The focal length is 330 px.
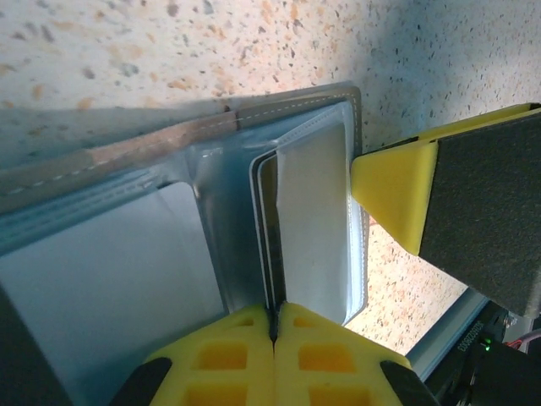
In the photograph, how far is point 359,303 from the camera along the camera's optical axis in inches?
6.15

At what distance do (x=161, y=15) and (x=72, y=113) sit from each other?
31 millimetres

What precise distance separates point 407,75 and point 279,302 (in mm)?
122

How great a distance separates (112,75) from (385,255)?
0.15 meters

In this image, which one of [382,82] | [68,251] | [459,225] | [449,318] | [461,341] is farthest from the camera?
[461,341]

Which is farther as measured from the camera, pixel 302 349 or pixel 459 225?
pixel 459 225

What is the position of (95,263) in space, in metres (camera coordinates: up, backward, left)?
(-0.012, -0.062, 0.033)

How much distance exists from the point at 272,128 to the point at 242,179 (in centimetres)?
2.0

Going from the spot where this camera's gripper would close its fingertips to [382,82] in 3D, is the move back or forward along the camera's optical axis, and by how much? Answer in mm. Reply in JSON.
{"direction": "forward", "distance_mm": 46}

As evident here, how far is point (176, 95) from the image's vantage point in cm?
8.3

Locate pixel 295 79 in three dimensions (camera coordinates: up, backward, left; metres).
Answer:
(0.040, -0.107, -0.008)

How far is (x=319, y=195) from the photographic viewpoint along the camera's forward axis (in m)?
0.11

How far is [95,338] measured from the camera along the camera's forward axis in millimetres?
63

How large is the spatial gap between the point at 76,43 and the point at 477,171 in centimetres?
10.2

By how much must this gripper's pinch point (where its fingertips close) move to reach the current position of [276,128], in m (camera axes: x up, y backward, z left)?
(0.056, -0.005, -0.001)

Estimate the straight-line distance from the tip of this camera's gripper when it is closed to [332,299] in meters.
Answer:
0.04

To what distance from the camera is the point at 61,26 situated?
2.55 inches

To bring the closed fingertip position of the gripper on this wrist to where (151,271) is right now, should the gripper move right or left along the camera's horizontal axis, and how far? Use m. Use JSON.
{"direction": "left", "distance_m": 0.027}

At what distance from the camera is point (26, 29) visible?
62 millimetres

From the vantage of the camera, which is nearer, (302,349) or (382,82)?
(302,349)

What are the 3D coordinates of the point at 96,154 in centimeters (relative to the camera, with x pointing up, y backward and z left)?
(1.1, -7.2, 3.8)

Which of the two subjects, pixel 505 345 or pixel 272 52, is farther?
pixel 505 345

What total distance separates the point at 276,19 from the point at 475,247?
0.291 feet

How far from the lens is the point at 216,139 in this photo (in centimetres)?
8.8

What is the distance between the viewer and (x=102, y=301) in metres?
0.06

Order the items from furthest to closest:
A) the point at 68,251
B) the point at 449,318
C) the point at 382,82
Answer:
the point at 449,318 → the point at 382,82 → the point at 68,251

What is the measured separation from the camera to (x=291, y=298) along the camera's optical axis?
0.10 metres
